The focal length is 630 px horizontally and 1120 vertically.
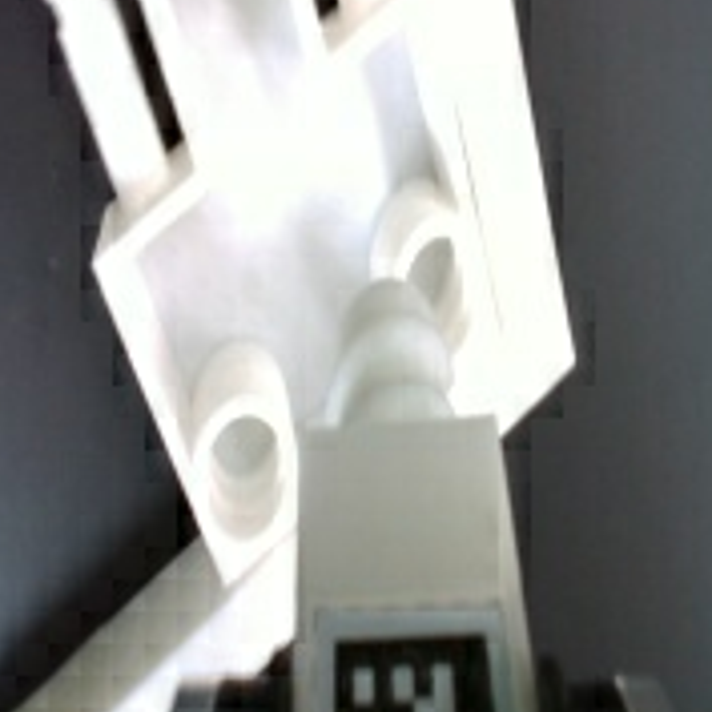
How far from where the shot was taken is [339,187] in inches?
8.43

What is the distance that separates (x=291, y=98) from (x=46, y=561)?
12.2 centimetres

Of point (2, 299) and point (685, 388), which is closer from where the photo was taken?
point (2, 299)

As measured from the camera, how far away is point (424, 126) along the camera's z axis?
0.216 metres

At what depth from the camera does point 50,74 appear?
18.9 centimetres

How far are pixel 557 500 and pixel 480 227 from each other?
9.7cm

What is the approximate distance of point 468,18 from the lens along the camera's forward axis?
0.186m

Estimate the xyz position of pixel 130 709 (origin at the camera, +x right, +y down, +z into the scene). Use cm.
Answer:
(-7.2, 6.4, 20.6)

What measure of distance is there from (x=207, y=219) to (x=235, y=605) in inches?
2.79

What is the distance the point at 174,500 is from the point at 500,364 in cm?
11.6

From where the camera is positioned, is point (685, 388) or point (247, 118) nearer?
point (247, 118)

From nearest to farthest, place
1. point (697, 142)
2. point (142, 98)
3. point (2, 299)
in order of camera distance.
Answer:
point (142, 98) < point (2, 299) < point (697, 142)

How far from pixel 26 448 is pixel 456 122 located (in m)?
0.151

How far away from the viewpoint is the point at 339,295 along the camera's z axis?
0.222 meters

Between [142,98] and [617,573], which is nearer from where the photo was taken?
[142,98]

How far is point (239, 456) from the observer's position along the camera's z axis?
222mm

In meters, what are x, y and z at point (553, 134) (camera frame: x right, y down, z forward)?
(0.071, -0.045, 0.229)

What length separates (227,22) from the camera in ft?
0.643

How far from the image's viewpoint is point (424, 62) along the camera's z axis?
196mm

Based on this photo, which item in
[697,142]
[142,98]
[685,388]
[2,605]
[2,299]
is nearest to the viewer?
[142,98]

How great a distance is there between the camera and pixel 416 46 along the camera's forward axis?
199mm

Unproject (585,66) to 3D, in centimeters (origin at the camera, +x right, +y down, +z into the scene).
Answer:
(8.2, -5.8, 22.7)
